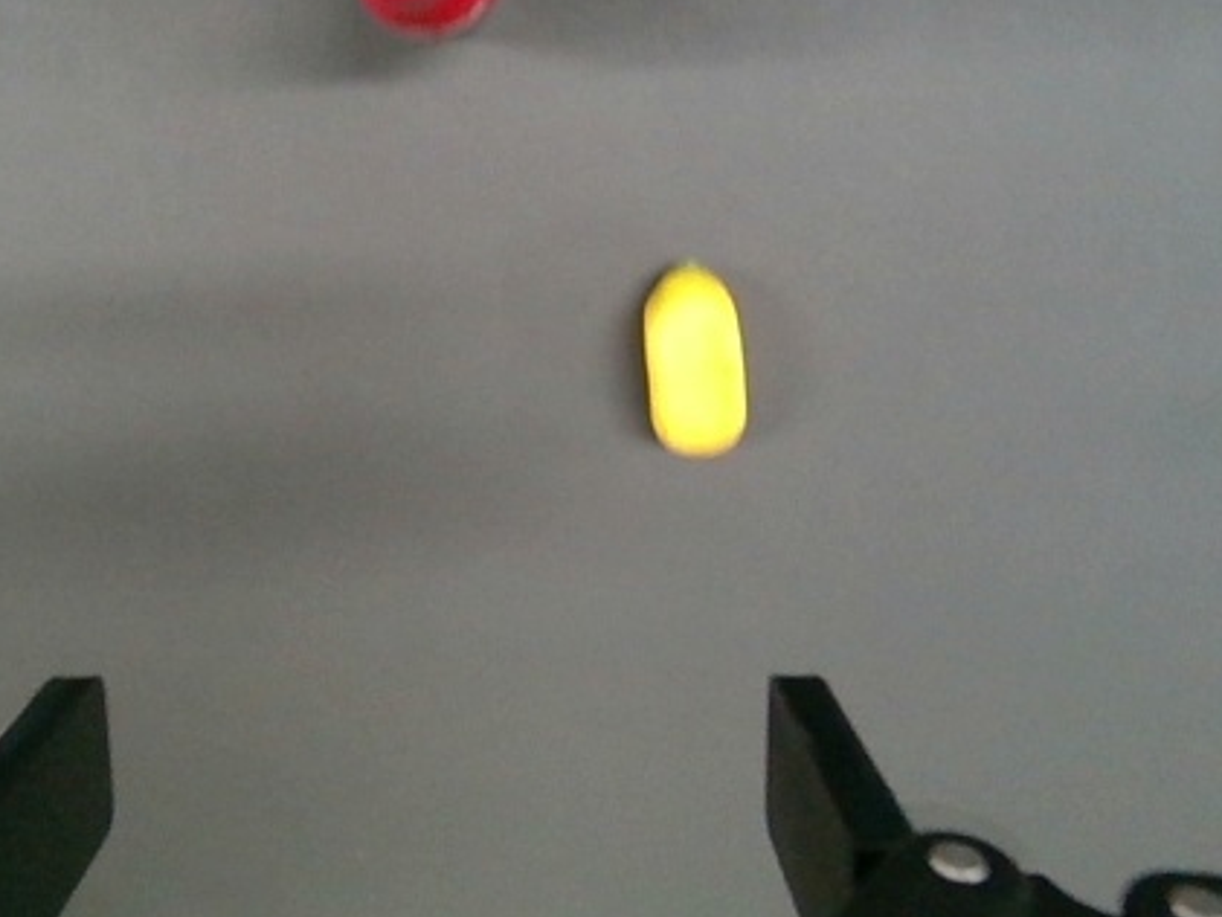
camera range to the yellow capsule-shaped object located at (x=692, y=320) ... 48.5 cm
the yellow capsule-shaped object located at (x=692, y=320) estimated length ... 8.6 cm
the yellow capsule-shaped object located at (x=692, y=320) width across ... 4.0 cm
